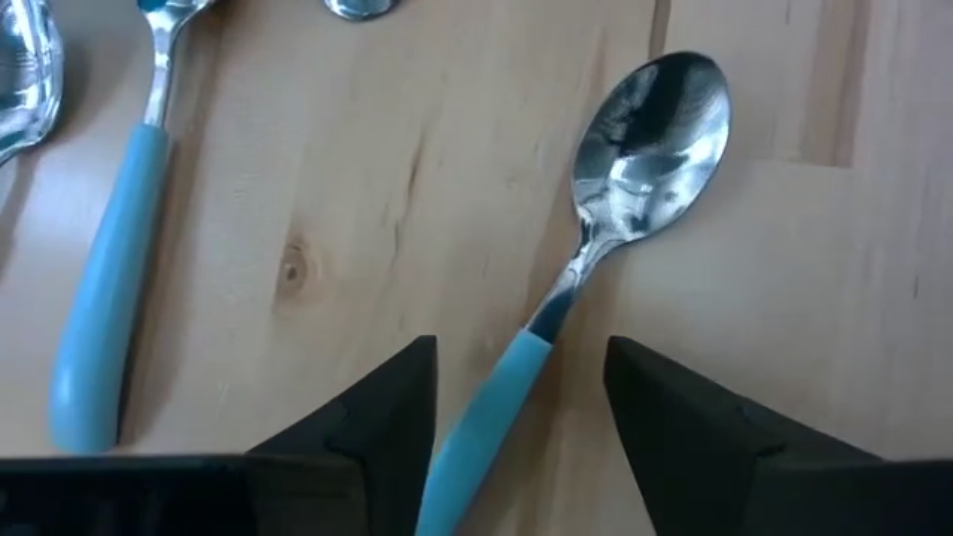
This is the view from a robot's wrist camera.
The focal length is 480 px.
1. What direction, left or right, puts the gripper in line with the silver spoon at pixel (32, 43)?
That's left.
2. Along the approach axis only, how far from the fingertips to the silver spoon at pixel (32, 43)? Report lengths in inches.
The silver spoon at pixel (32, 43) is 1.8 in ahead.
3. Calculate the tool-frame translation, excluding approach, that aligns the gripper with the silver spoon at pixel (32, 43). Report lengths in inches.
To line the gripper up with the silver spoon at pixel (32, 43) in its own frame, it should move 5.1 in to the left and 2.7 in up.
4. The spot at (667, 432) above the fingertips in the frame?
No.
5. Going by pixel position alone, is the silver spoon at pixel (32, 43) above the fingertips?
Yes.
